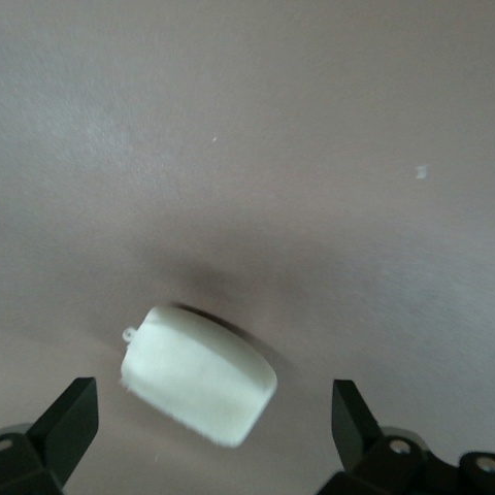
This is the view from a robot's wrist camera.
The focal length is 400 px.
camera range to the bun ... 6.5 in
TCP correction for the bun ... left 0.2 in; up 0.4 in
